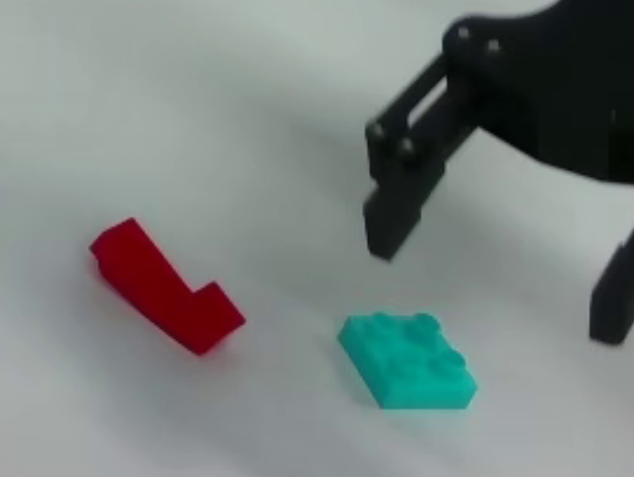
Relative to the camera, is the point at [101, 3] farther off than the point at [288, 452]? Yep.
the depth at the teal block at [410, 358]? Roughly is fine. 17 inches.
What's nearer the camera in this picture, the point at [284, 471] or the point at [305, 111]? The point at [284, 471].
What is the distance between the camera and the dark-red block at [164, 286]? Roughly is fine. 17 inches.
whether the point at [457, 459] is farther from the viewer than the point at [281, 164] Nope.
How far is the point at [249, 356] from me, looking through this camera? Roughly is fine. 17 inches.
